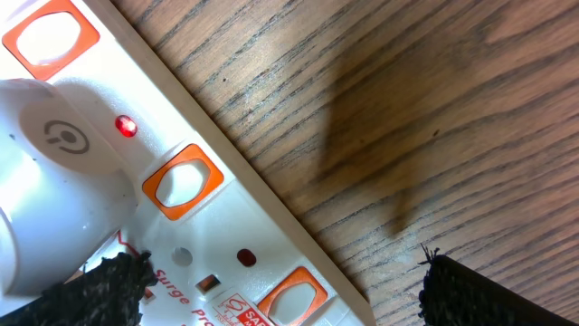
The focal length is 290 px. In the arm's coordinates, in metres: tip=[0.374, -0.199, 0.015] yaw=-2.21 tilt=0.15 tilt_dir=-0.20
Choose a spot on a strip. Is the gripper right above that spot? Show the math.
Strip: at (226, 236)
Where the gripper would land: (287, 263)
Offset right in the image ≈ -0.020 m
Offset up in the image ≈ 0.010 m
Image right, in the arm's axes = (cos(yaw), sin(yaw)) = (cos(-2.21), sin(-2.21)) = (-0.597, -0.803)
Image up, in the arm's axes = (-sin(yaw), cos(yaw)) = (0.803, -0.597)
Move = offset right × image right + offset up × image up = -0.020 × (-0.597, -0.803) + 0.010 × (0.803, -0.597) = (0.020, 0.010) m
Target = tip + move = (0.374, -0.199) + (0.020, 0.010) = (0.394, -0.189) m
Length of the move = √(0.020² + 0.010²) = 0.022 m
Lined up (within 0.02 m)? 0.022 ≥ 0.02, so no
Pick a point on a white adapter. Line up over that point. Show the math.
White adapter: at (45, 181)
Where the gripper would land: (287, 263)
Offset right in the image ≈ -0.047 m
Offset up in the image ≈ 0.040 m
Image right, in the arm's axes = (cos(yaw), sin(yaw)) = (cos(-2.21), sin(-2.21)) = (-0.597, -0.803)
Image up, in the arm's axes = (-sin(yaw), cos(yaw)) = (0.803, -0.597)
Move = offset right × image right + offset up × image up = -0.047 × (-0.597, -0.803) + 0.040 × (0.803, -0.597) = (0.060, 0.014) m
Target = tip + move = (0.374, -0.199) + (0.060, 0.014) = (0.434, -0.185) m
Length of the move = √(0.060² + 0.014²) = 0.062 m
Already lined up (within 0.02 m)? 0.062 ≥ 0.02, so no
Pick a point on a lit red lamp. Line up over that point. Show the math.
Lit red lamp: at (125, 126)
Where the gripper would land: (287, 263)
Offset right in the image ≈ -0.049 m
Offset up in the image ≈ 0.046 m
Image right, in the arm's axes = (cos(yaw), sin(yaw)) = (cos(-2.21), sin(-2.21)) = (-0.597, -0.803)
Image up, in the arm's axes = (-sin(yaw), cos(yaw)) = (0.803, -0.597)
Move = offset right × image right + offset up × image up = -0.049 × (-0.597, -0.803) + 0.046 × (0.803, -0.597) = (0.066, 0.012) m
Target = tip + move = (0.374, -0.199) + (0.066, 0.012) = (0.440, -0.187) m
Length of the move = √(0.066² + 0.012²) = 0.067 m
Already lined up (within 0.02 m)? 0.067 ≥ 0.02, so no
